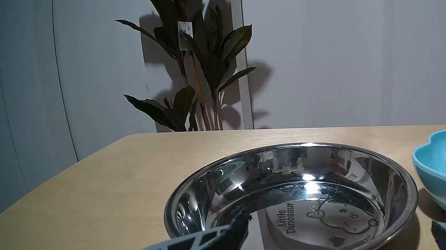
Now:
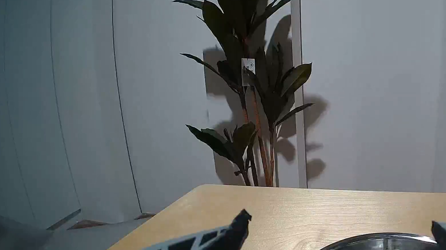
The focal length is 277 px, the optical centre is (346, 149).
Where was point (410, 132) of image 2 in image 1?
[356, 95]
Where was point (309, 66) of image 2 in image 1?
[249, 28]
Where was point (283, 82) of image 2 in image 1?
[223, 46]
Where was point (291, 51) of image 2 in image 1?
[230, 14]
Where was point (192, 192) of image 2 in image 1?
[121, 141]
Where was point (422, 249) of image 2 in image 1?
[328, 155]
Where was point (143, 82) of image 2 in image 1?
[81, 57]
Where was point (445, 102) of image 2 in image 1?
[388, 63]
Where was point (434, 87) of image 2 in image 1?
[378, 49]
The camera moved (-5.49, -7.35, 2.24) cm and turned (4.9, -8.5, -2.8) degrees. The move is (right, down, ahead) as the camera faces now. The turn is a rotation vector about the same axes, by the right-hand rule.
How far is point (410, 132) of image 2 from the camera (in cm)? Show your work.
In image 1: (356, 95)
Lens distortion: small
Without the rotation = (356, 95) rotated by (-4.9, 8.5, 2.8) degrees = (399, 120)
Parallax in y = 120 − 132 = -12 px
Pixels from centre = 120 − 149 = -29 px
Depth = (focal length × move down − pixels from centre × move ahead) / parallax = (277 × (-7.35) − (-29) × 2.24) / (-12) = (-2035.95 − (-64.96)) / (-12) = -1970.99 / (-12) = 164.2 cm
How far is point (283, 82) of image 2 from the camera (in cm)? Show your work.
In image 1: (223, 46)
Lens distortion: too large to triangulate
Depth by eye ≈ 136.4 cm
